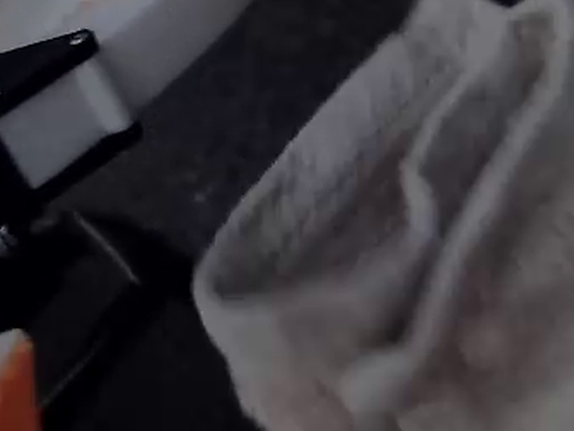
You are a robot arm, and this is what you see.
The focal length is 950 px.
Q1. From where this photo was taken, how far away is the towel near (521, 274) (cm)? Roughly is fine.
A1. 15 centimetres.

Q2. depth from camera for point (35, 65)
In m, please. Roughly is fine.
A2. 0.15 metres.

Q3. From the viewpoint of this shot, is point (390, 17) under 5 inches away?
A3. No.

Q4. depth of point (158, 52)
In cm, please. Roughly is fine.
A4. 15 centimetres.

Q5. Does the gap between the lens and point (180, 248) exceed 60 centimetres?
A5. No.

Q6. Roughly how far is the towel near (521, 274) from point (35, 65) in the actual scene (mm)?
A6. 87 millimetres.

